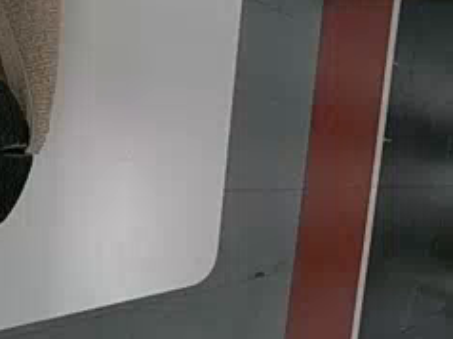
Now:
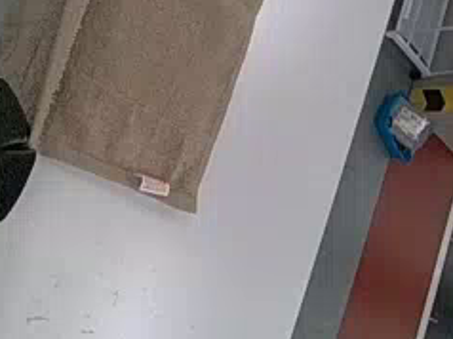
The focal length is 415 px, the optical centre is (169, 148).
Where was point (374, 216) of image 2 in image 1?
[318, 57]
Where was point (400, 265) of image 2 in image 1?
[350, 98]
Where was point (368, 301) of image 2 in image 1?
[326, 137]
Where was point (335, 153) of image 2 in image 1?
out of view
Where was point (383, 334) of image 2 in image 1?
[345, 162]
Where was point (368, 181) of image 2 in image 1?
[306, 24]
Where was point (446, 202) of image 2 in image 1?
[384, 29]
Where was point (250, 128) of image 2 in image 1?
out of view
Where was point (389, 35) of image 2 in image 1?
out of view
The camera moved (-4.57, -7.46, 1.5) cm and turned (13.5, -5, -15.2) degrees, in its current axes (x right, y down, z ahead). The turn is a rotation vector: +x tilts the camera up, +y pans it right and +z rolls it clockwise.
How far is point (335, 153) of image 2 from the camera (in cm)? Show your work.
Same point in image 1: out of view, so can't triangulate
Depth: about 52.0 cm
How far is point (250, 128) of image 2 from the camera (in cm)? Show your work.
Same point in image 1: out of view, so can't triangulate
Depth: about 43.4 cm
